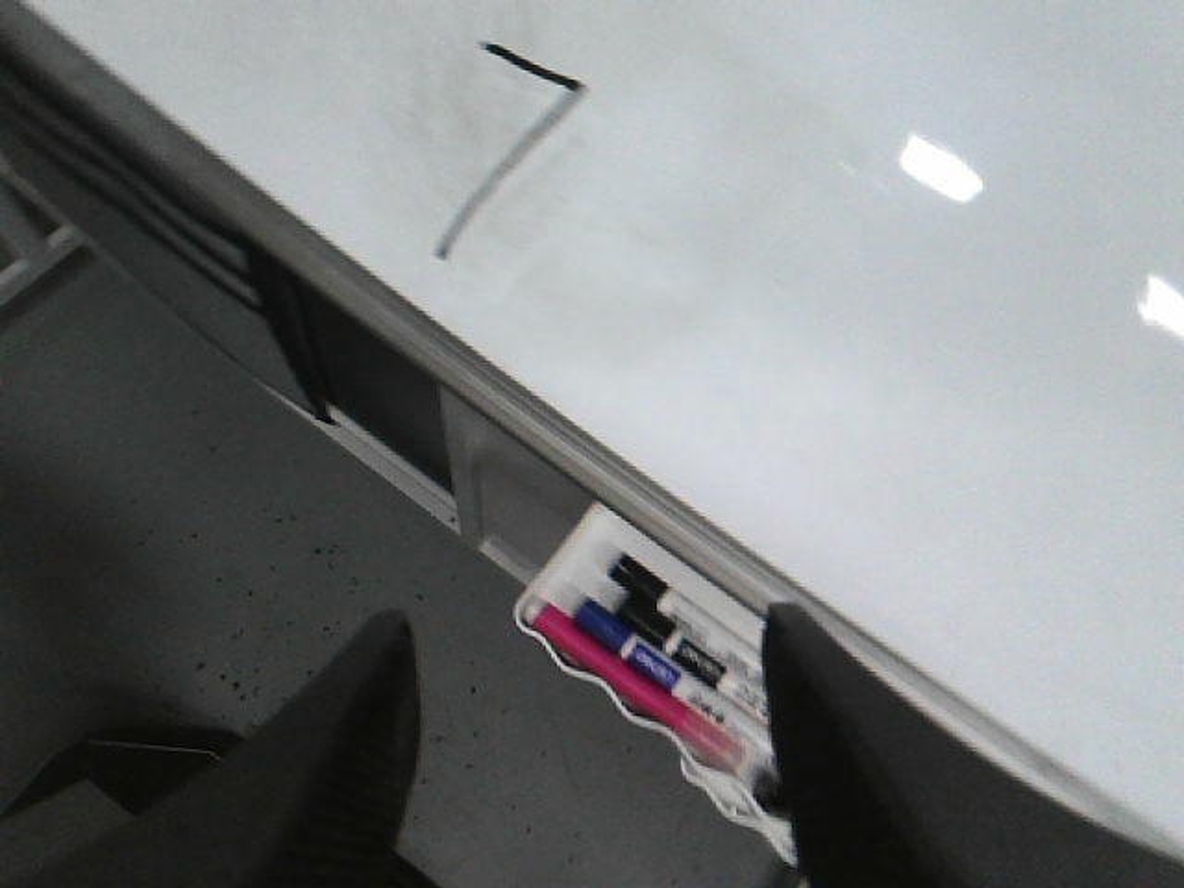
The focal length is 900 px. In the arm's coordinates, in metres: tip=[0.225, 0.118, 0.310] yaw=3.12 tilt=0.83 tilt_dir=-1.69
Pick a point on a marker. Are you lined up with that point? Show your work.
Marker: pixel (648, 698)
Spot straight below the gripper: (516, 861)
Error right in the image: about 0.058 m
Error up in the image: about 0.056 m
Image right, in the arm's axes = (cos(yaw), sin(yaw)) = (cos(3.12), sin(3.12)) = (-1.000, 0.022)
Image up, in the arm's axes = (-sin(yaw), cos(yaw)) = (-0.022, -1.000)
Move = error right * image right + error up * image up = 0.058 * (-1.000, 0.022) + 0.056 * (-0.022, -1.000) = (-0.059, -0.055) m
Target = tip + move = (0.225, 0.118) + (-0.059, -0.055) = (0.166, 0.063) m
Distance to move = sqrt((-0.059)^2 + (-0.055)^2) = 0.081 m
Lined up (within 0.02 m)? 0.081 >= 0.02, so no
